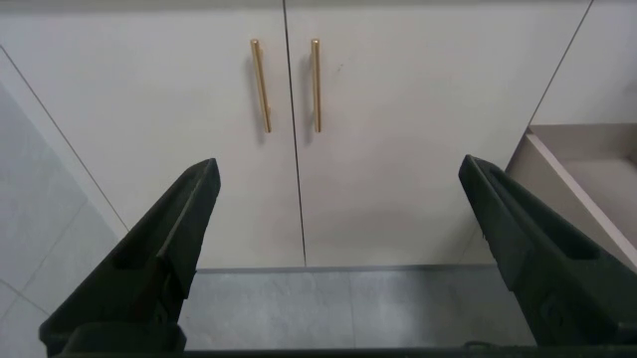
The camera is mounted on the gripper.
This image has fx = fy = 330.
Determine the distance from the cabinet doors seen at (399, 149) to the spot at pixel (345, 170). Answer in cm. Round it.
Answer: 11
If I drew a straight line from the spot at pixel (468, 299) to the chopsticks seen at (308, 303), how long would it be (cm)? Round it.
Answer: not in this picture
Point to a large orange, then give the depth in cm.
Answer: not in this picture
